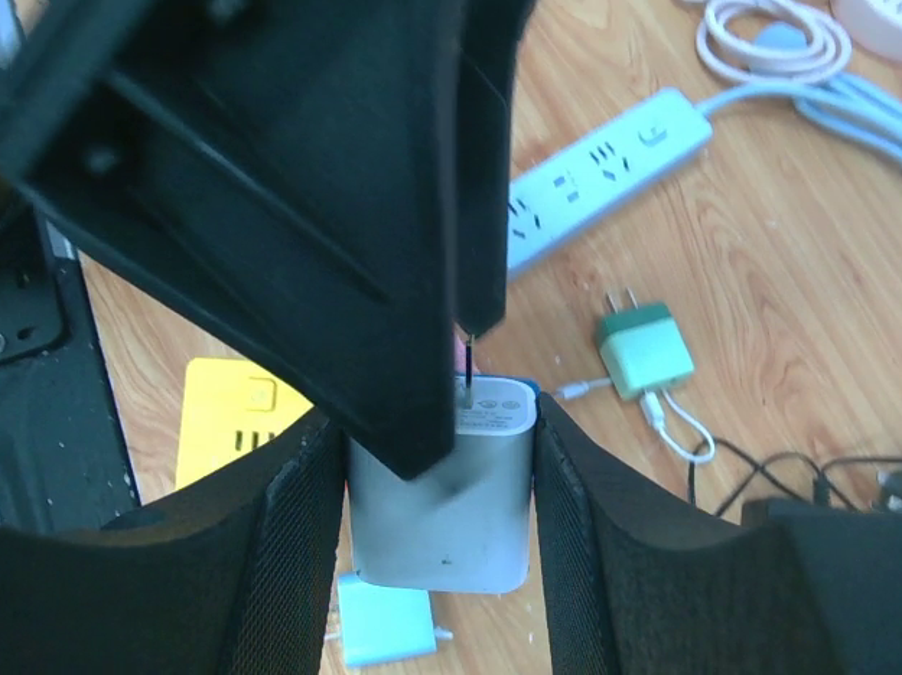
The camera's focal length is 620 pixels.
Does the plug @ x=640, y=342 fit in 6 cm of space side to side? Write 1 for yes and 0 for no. 1
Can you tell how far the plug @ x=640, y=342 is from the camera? Roughly 33.9 cm.
